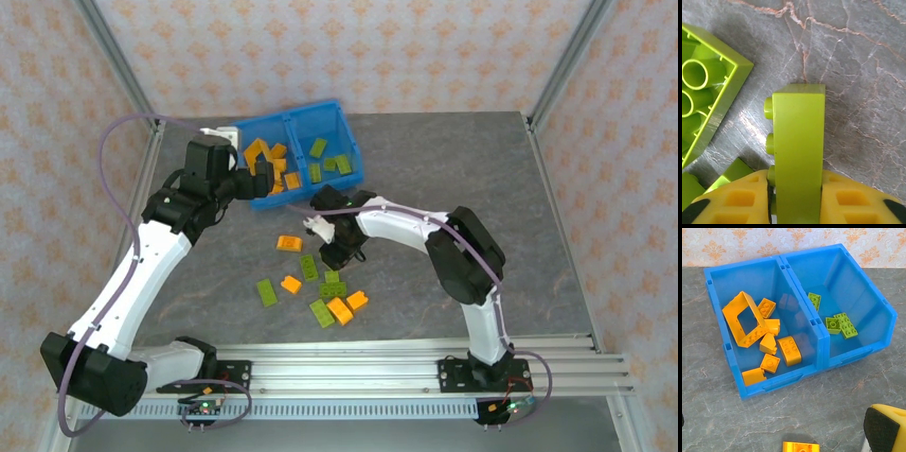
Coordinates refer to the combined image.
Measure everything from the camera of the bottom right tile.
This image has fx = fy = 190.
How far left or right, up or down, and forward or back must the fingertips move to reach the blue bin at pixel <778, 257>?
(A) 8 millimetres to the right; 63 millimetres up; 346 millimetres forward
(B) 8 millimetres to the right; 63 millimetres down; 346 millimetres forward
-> (A)
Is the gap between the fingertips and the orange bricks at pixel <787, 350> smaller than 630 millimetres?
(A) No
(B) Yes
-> (B)
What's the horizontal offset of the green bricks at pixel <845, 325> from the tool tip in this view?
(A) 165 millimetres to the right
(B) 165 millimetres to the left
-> (A)
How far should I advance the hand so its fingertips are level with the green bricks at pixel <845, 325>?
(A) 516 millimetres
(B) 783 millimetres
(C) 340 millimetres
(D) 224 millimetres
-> (C)
